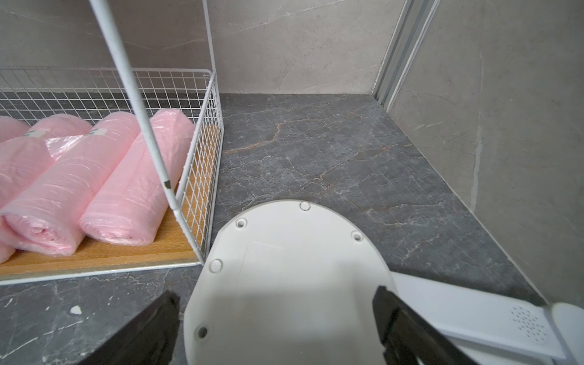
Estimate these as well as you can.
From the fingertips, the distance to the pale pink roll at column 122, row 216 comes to 13.6 cm.
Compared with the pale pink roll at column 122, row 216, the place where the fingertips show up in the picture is lower.
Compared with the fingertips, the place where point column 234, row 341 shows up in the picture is lower.
